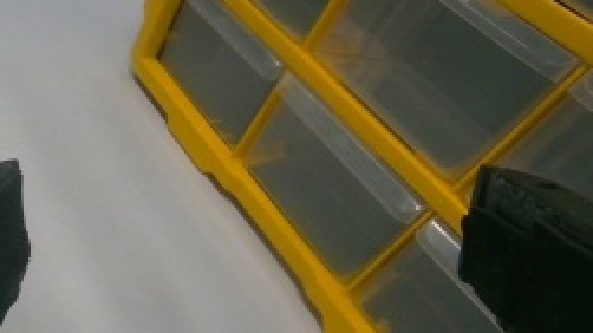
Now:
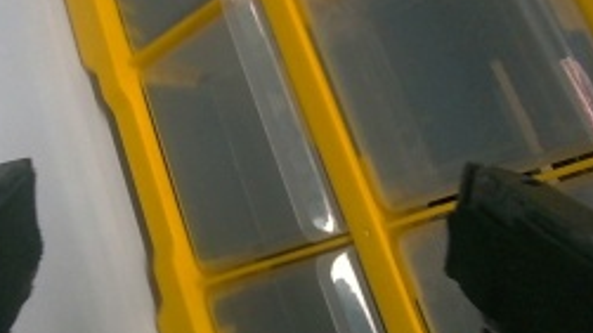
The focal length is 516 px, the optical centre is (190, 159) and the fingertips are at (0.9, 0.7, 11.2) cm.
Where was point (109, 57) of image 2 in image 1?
[217, 158]
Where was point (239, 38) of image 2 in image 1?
[299, 109]
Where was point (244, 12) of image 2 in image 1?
[295, 91]
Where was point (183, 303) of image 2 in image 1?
[338, 311]
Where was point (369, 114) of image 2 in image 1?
[408, 120]
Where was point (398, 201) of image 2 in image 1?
[454, 170]
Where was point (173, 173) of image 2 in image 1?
[293, 220]
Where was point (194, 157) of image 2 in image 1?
[303, 202]
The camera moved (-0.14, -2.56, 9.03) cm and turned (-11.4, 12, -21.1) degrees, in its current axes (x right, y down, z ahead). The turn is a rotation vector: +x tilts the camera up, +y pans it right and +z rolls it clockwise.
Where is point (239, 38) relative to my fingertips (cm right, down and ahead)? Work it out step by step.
Same point in image 1: (299, 109)
Lens distortion: small
Without the rotation = (299, 109) rotated by (11.4, -12, 21.1) degrees = (223, 31)
Parallax in x = 223 - 239 = -16 px
Pixels from centre = 223 - 190 = 33 px
Depth = (focal length · move right - pixels from centre · move ahead) / parallax = (516 · (-0.14) - 33 · 9.03) / (-16) = (-72.24 - 297.99) / (-16) = -370.23 / (-16) = 23.1 cm
Right of the camera = (x - centre x) · depth / focal length = (239 - 190) · 23.1 / 516 = 2.2 cm
Down from the camera = (y - centre y) · depth / focal length = (38 - 159) · 23.1 / 516 = -5.4 cm
From the fingertips = (right, down, depth) - fingertips = (2.2, -5.4, 23.1) - (0.9, 0.7, 11.2) = (1.3, -6.1, 11.9) cm
Between the fingers? no
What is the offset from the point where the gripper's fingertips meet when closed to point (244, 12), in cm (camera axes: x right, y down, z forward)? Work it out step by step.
Same point in image 1: (295, 91)
Lens distortion: small
Without the rotation = (295, 91) rotated by (11.4, -12, 21.1) degrees = (226, 12)
Parallax in x = 226 - 244 = -18 px
Pixels from centre = 226 - 190 = 36 px
Depth = (focal length · move right - pixels from centre · move ahead) / parallax = (516 · (-0.14) - 36 · 9.03) / (-18) = (-72.24 - 325.08) / (-18) = -397.32 / (-18) = 22.1 cm
Right of the camera = (x - centre x) · depth / focal length = (244 - 190) · 22.1 / 516 = 2.3 cm
Down from the camera = (y - centre y) · depth / focal length = (12 - 159) · 22.1 / 516 = -6.3 cm
From the fingertips = (right, down, depth) - fingertips = (2.3, -6.3, 22.1) - (0.9, 0.7, 11.2) = (1.4, -7.0, 10.9) cm
Between the fingers? no
